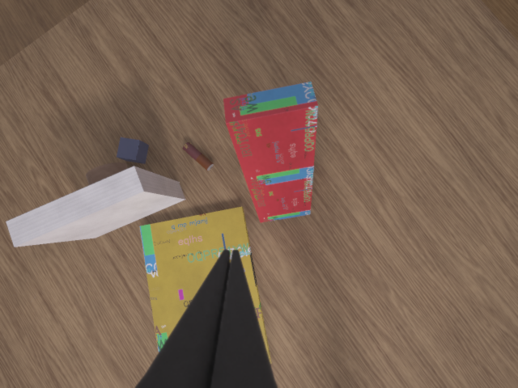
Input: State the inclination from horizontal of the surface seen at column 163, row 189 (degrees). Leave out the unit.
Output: 90
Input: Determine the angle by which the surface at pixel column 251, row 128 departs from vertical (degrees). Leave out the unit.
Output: 22
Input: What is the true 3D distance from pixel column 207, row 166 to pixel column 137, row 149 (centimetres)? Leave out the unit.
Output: 10.2
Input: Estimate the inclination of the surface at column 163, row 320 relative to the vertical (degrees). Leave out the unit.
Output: 90
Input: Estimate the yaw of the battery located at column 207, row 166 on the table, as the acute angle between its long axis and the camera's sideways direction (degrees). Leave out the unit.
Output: 42
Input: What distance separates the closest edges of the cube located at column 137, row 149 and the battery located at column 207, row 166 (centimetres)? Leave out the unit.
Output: 5.6
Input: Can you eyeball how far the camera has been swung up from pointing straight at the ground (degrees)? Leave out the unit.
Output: 6
